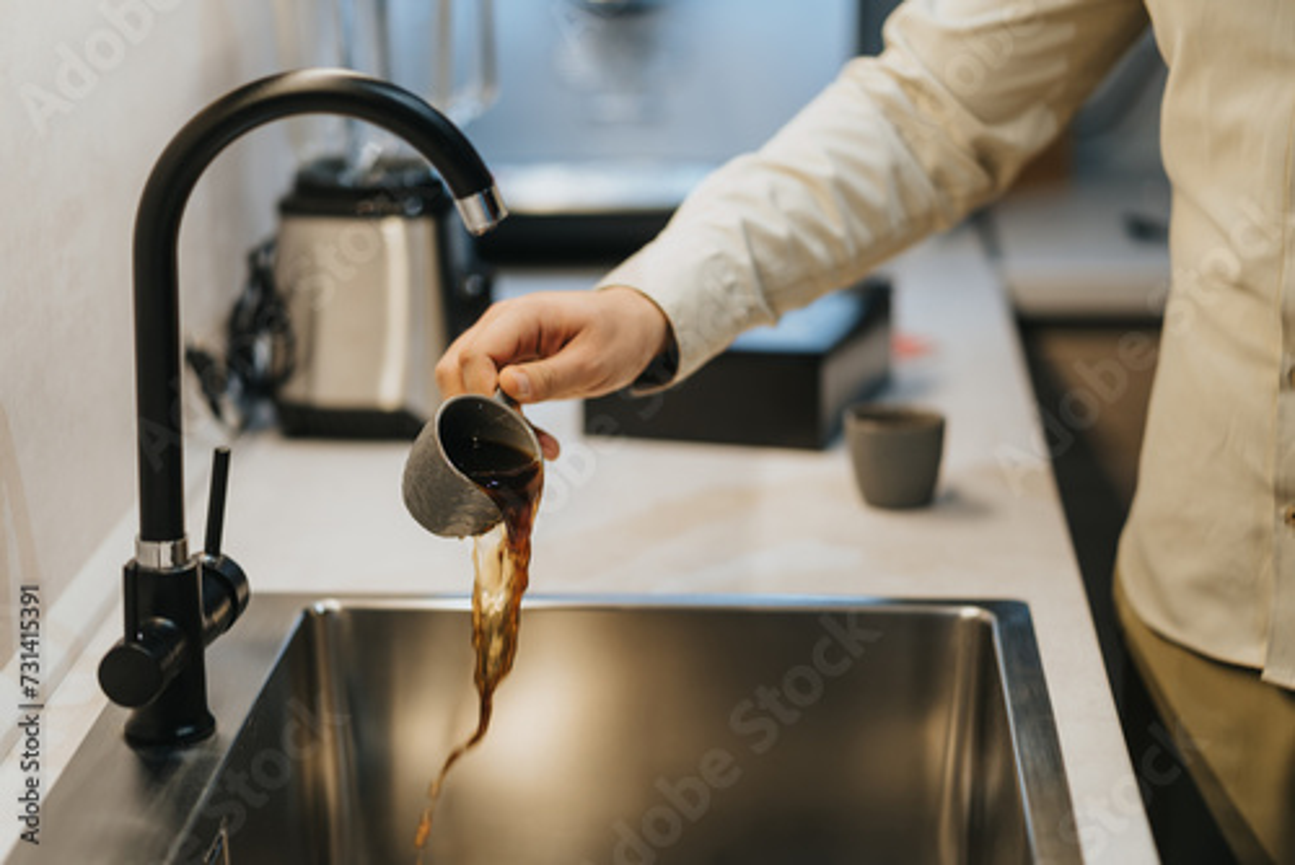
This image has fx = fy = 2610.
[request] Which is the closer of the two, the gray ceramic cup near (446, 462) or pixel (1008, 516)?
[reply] The gray ceramic cup near (446, 462)
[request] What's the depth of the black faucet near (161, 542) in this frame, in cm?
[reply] 133.9 cm
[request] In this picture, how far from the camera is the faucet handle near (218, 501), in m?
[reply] 1.387 m
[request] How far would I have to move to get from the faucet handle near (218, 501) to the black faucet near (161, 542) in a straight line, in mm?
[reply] 56 mm
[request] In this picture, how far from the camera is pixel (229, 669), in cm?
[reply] 146.7 cm
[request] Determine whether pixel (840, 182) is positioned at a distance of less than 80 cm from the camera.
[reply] No
